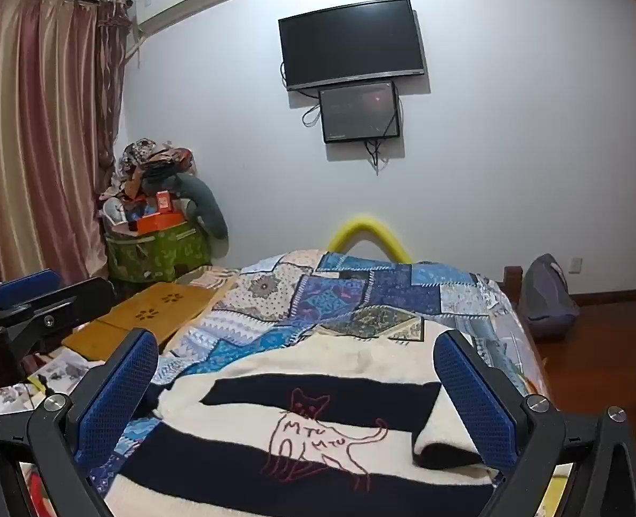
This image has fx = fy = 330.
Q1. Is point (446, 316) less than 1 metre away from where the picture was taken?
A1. yes

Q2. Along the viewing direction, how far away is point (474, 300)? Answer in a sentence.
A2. Point (474, 300) sits about 0.81 metres away.

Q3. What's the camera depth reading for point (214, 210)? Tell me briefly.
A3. About 1.92 metres from the camera.

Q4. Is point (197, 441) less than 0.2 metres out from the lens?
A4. no

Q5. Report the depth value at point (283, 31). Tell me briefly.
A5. About 1.49 metres.

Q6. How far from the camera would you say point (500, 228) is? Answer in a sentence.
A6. The camera is 1.58 metres from point (500, 228).

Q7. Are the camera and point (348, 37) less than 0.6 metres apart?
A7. no

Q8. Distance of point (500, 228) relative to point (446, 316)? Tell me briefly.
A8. Roughly 1.10 metres.

